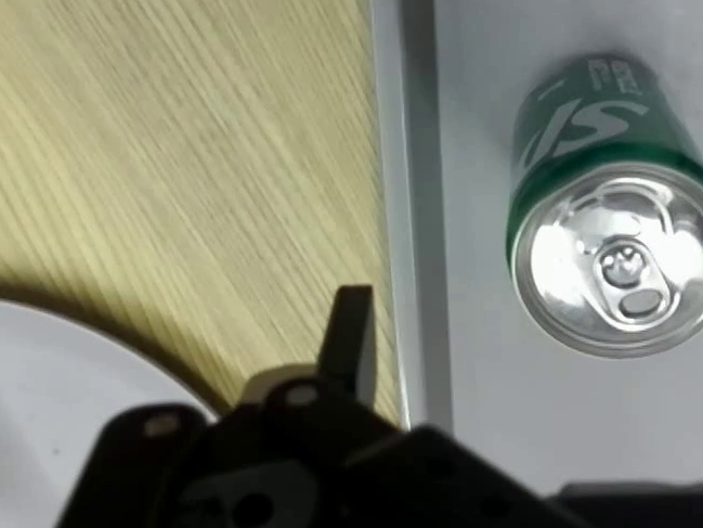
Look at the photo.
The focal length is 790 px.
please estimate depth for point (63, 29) 31.0 centimetres.
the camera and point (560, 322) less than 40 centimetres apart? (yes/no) Yes.
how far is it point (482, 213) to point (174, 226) 12.9 centimetres.
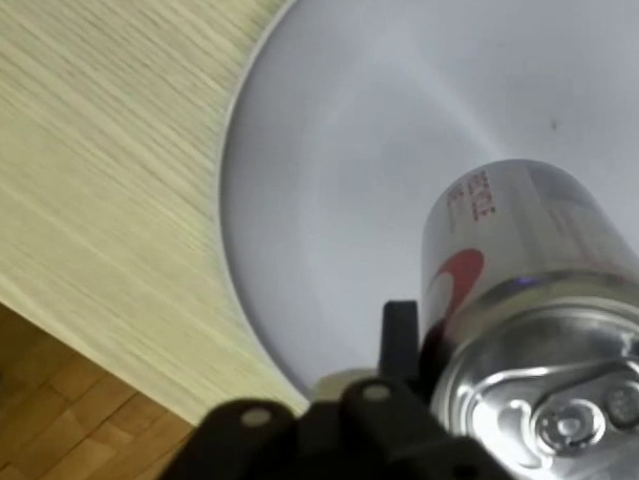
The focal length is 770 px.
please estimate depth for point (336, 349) 33.8 centimetres.
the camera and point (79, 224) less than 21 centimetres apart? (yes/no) No.
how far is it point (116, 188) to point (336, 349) 11.3 centimetres.
